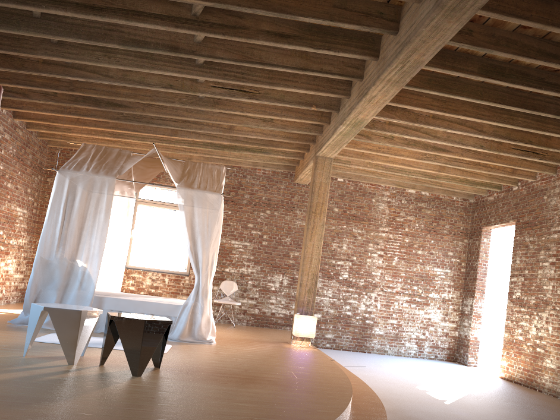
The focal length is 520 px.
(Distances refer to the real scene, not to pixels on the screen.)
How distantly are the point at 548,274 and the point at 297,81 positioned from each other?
5418 millimetres

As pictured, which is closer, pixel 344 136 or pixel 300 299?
pixel 344 136

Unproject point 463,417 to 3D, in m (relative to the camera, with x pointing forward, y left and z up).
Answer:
(5.62, -2.07, -2.33)

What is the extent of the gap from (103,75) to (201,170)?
198 cm

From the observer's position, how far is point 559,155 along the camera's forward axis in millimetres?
8238

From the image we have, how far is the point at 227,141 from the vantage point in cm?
941

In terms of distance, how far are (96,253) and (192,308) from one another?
1.47m

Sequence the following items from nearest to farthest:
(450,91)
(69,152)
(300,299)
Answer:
(450,91)
(300,299)
(69,152)

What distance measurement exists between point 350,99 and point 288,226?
490 cm

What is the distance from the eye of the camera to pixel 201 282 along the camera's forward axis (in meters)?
7.41

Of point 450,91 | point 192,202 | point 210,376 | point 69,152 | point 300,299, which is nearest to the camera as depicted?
point 210,376

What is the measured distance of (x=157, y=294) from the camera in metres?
10.7

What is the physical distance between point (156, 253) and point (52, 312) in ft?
20.5

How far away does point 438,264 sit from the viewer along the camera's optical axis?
11490mm

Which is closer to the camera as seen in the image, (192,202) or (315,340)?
(192,202)

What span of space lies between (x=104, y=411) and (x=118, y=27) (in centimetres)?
414

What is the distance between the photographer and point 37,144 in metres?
10.2

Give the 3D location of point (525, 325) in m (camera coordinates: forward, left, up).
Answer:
(8.92, -4.36, -2.05)

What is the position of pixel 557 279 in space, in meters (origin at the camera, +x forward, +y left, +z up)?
(8.27, -4.56, -1.13)

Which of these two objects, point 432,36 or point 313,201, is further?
point 313,201

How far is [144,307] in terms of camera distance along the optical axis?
7.27m

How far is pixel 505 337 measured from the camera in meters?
9.48

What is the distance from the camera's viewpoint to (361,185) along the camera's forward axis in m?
11.5
